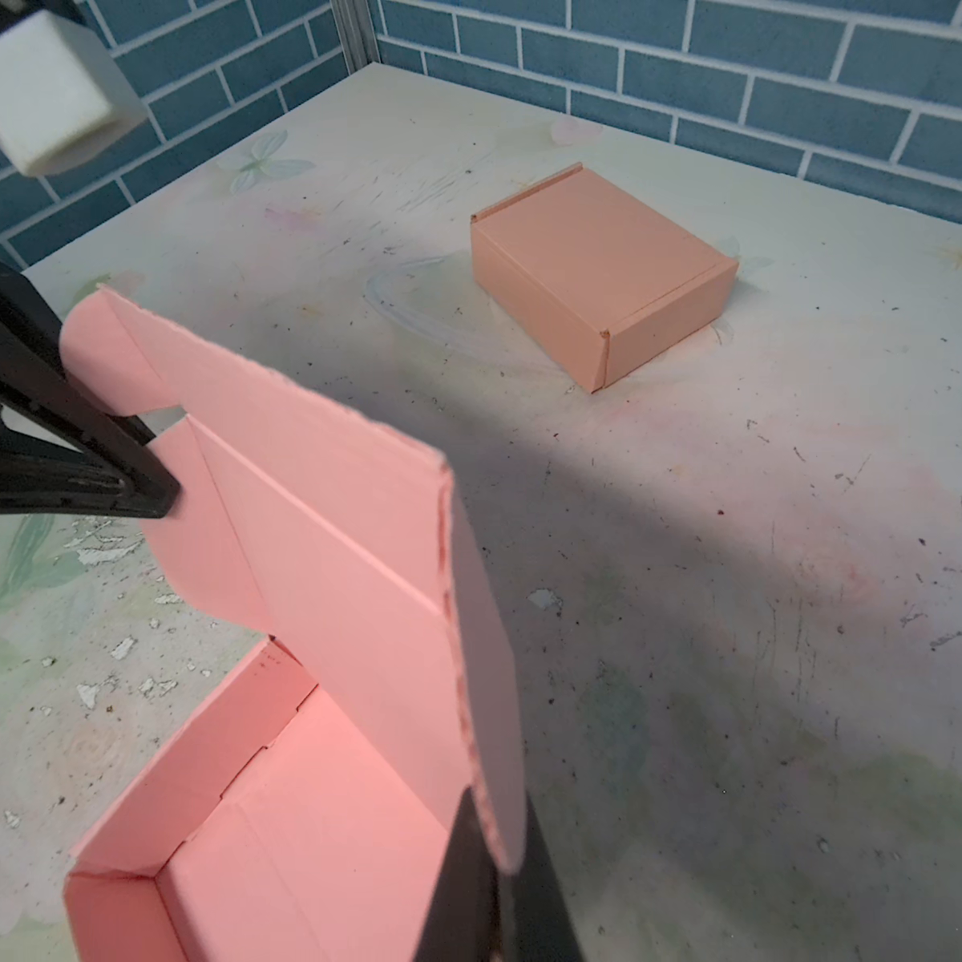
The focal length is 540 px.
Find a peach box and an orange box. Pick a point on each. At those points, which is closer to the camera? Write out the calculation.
Peach box: at (269, 846), depth ≈ 22.8 cm
Orange box: at (600, 275), depth ≈ 34.4 cm
Compare the depths: 22.8 < 34.4
Closer: peach box
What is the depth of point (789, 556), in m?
0.277
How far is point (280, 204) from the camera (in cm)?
51.7
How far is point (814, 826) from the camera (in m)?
0.217
